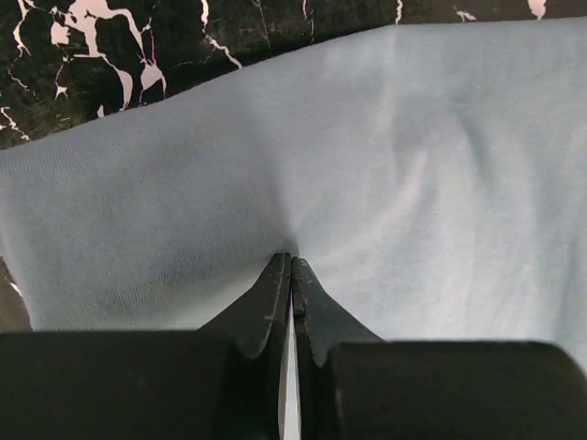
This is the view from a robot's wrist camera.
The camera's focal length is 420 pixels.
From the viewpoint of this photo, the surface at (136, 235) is 14.3 centimeters away.
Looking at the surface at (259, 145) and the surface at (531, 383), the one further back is the surface at (259, 145).
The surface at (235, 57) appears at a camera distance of 16.7 centimeters.
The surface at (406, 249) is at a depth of 17.6 centimeters.
